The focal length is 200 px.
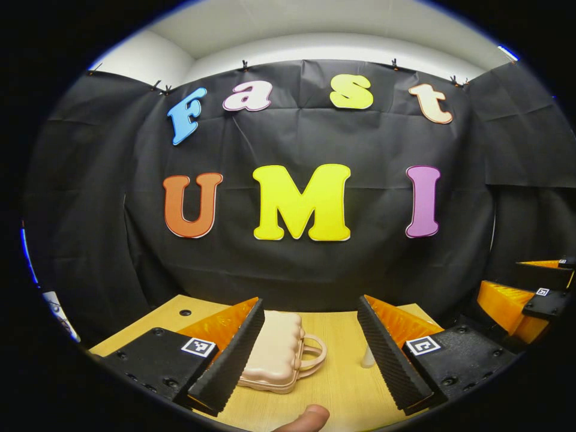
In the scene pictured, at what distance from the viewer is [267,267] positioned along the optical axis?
652 millimetres

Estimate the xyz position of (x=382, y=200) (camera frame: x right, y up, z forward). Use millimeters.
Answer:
(314, 60, 578)

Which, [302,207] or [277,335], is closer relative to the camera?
[277,335]

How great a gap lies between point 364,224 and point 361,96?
0.573 m

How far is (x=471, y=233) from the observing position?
0.487 metres

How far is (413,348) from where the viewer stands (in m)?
0.050

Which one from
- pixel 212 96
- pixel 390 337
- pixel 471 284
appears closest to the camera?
pixel 390 337

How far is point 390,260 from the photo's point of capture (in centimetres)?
59.3

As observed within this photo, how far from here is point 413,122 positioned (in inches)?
21.34

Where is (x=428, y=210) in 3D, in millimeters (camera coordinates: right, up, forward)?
(497, 23, 544)

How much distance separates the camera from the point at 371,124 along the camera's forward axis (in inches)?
22.66

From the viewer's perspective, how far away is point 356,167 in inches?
23.26

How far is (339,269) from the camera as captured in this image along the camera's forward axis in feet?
2.035

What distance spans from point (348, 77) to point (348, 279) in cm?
92.9

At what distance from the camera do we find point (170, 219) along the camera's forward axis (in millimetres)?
699

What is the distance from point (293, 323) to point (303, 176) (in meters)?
0.500

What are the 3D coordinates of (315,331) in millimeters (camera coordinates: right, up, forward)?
(76, -437, 522)

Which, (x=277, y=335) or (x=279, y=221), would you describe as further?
(x=279, y=221)

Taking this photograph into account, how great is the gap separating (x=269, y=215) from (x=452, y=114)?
3.077ft

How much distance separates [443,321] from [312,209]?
843 millimetres

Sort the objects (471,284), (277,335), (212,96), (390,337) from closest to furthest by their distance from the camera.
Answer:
(390,337) → (277,335) → (471,284) → (212,96)

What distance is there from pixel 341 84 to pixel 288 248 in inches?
30.03

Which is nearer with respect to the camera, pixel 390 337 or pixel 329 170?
pixel 390 337
